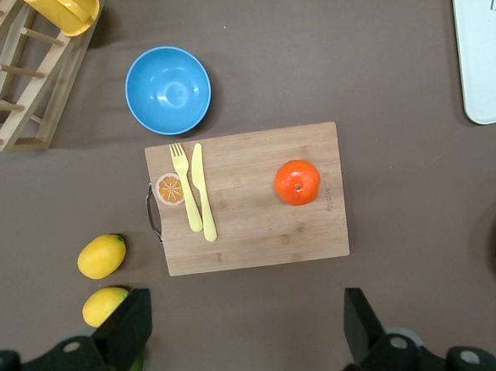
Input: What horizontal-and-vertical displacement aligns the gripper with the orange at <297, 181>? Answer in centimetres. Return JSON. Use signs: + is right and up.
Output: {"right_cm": 5.3, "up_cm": 1.8}
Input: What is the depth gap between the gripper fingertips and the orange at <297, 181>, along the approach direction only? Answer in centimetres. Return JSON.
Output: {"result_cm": 34.3}
